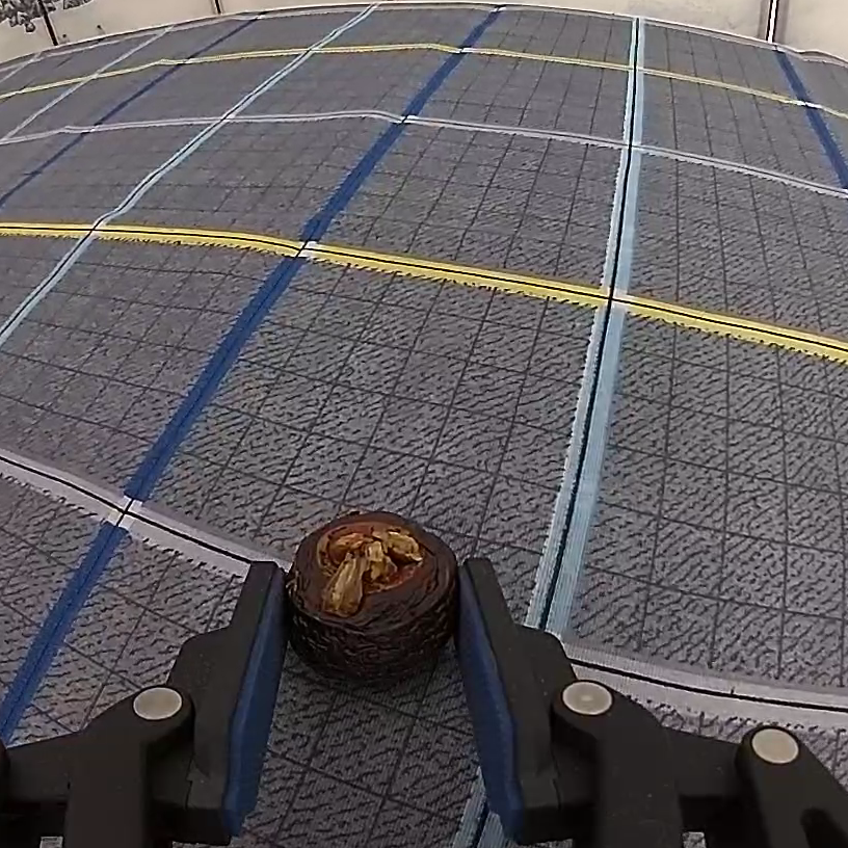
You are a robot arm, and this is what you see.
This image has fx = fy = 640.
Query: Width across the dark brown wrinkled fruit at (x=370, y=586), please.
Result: around 3.1 cm
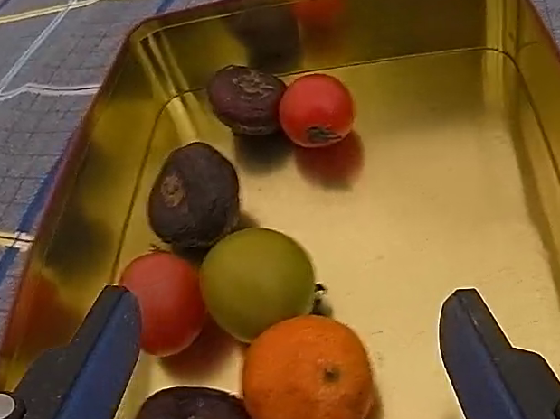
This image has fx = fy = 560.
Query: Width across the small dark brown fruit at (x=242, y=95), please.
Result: around 3.1 cm
